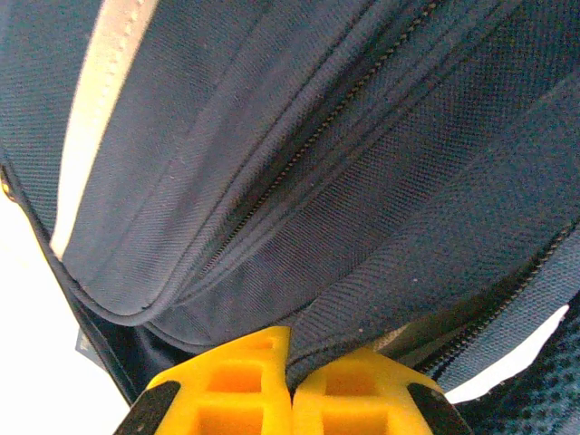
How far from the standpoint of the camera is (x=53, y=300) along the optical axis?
455 millimetres

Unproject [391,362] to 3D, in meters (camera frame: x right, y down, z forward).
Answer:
(0.021, 0.029, 0.071)

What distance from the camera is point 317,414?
5.6 centimetres

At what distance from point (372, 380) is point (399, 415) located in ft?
0.037

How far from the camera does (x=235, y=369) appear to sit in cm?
7.2

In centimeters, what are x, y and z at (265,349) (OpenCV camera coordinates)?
(-0.5, 2.9, 7.8)

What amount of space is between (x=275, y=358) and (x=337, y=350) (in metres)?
0.016

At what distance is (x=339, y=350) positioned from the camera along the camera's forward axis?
0.204ft

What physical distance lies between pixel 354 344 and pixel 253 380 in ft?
0.077

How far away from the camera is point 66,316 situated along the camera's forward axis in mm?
461

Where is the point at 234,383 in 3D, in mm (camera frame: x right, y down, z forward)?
(-11, 34, 73)

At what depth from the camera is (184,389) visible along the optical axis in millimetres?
62

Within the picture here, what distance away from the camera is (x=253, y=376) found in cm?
7.2

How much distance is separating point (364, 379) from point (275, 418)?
0.022 metres

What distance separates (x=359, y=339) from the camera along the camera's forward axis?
62 millimetres

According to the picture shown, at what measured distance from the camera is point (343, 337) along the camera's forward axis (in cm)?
6.2
